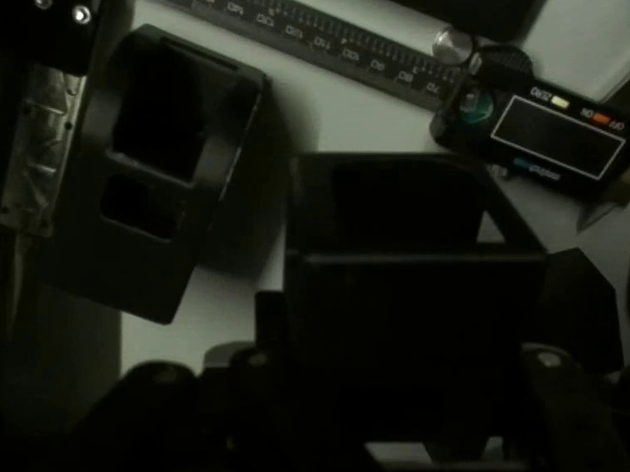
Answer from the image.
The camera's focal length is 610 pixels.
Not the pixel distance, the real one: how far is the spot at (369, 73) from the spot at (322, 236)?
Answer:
roughly 3.9 inches
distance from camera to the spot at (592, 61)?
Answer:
roughly 8.2 inches
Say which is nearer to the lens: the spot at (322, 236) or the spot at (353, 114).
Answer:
the spot at (322, 236)
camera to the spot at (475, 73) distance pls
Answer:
roughly 7.8 inches
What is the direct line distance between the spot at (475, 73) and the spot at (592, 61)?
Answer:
roughly 1.6 inches
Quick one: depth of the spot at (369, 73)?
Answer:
roughly 8.1 inches
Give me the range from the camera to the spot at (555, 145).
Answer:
roughly 8.2 inches
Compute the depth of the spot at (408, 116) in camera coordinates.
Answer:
roughly 8.5 inches
